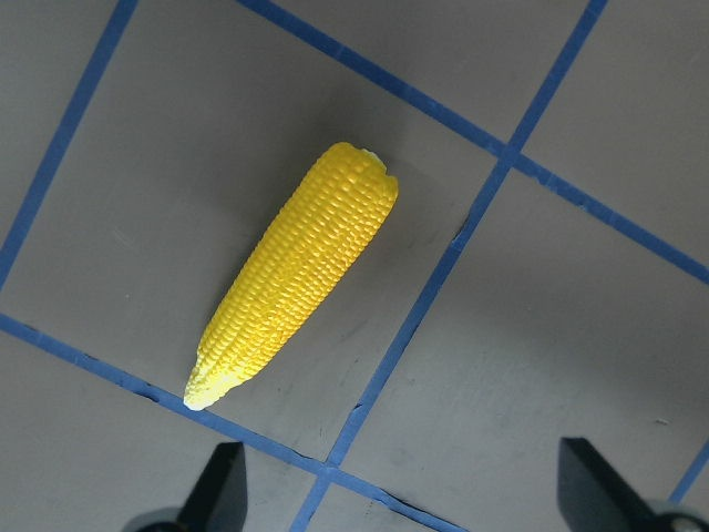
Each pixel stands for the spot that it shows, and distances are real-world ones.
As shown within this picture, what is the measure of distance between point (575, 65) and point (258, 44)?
191 millimetres

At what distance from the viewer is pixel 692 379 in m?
0.35

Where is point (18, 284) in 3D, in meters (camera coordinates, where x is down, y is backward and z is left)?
(0.011, -0.307, 0.205)

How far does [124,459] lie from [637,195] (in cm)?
37.2

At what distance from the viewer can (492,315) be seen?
1.097ft

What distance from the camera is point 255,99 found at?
0.988 feet

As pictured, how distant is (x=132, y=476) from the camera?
333mm

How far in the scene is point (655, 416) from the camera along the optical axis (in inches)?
14.03

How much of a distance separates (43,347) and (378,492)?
0.23 meters

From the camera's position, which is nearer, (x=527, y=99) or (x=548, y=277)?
(x=527, y=99)

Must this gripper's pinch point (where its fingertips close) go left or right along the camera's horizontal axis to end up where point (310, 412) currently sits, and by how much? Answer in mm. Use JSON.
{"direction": "left", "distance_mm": 44}

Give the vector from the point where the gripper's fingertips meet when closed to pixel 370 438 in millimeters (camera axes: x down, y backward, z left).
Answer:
(57, -182, 4)

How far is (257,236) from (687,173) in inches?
10.92

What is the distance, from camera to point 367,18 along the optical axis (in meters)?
0.30

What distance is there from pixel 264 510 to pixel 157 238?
0.633 feet

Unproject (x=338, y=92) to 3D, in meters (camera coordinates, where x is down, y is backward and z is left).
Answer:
(-0.103, -0.304, 0.012)

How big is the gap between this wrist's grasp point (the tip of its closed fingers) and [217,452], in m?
0.06

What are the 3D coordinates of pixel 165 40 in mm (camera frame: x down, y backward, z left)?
(-128, -292, 111)

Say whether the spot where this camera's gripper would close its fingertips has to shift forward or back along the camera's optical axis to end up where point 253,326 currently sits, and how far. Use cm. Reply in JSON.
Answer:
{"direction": "forward", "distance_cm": 11.9}

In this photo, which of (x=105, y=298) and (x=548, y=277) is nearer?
(x=105, y=298)

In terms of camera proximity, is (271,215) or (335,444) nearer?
(271,215)

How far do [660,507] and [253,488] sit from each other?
0.954 feet

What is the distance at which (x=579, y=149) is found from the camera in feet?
1.05

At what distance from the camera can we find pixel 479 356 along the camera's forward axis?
33.8 cm

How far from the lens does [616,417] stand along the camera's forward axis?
1.162ft
